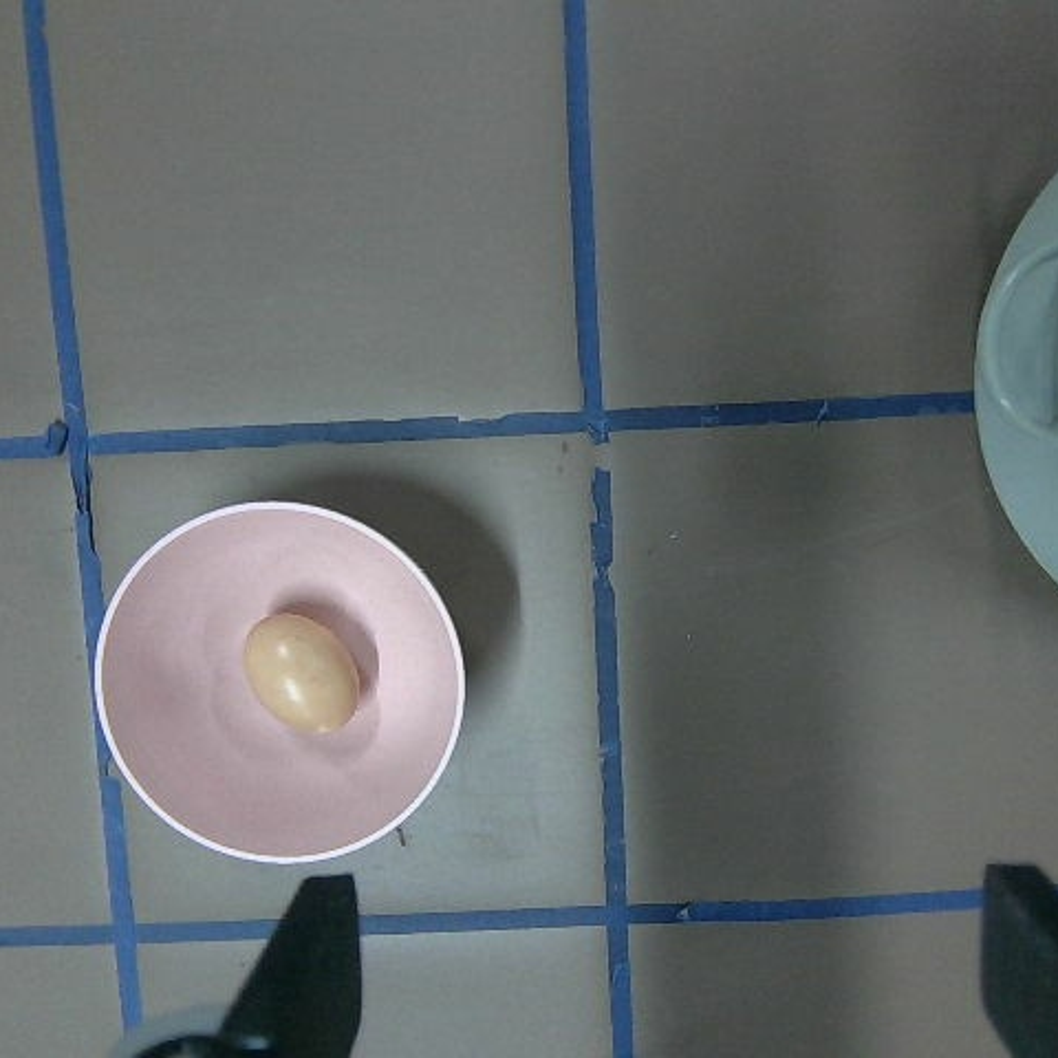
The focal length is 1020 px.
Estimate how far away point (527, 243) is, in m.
0.461
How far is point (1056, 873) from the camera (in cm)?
49.1
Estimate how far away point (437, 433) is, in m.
0.471
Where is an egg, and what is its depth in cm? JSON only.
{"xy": [300, 671], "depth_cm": 44.7}
